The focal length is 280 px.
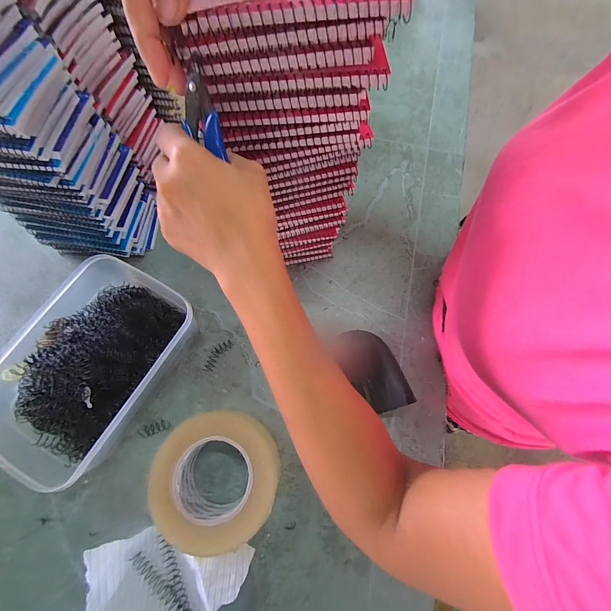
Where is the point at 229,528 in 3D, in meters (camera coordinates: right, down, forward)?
(-0.076, 0.224, 0.283)

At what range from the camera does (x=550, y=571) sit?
113mm

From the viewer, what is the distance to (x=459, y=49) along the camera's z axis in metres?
0.58

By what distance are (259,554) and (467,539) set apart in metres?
0.27

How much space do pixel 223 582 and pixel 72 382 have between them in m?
0.27

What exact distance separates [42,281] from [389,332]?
20.62 inches

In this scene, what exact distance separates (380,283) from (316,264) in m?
0.10

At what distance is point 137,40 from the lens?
0.515 feet

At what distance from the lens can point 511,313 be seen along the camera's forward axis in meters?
0.17

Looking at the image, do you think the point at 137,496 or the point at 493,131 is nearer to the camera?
the point at 137,496

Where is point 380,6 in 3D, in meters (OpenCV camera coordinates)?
(0.045, -0.178, 0.168)

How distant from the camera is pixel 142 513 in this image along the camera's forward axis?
0.33 metres

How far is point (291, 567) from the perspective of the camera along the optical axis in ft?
1.01

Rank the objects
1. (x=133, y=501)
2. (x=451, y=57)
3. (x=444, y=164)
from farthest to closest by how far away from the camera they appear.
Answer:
(x=451, y=57) > (x=444, y=164) > (x=133, y=501)

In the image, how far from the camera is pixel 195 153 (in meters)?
0.17

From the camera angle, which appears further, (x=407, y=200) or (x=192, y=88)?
(x=407, y=200)

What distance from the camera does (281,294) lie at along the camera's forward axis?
179 mm

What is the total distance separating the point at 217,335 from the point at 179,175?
258mm

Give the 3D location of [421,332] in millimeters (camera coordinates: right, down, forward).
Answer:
(163, 38, 394)

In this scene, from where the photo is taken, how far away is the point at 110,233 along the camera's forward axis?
37.4 centimetres

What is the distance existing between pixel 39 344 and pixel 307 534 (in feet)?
1.27

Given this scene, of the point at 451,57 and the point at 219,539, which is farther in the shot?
the point at 451,57

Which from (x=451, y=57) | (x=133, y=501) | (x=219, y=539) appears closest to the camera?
(x=219, y=539)
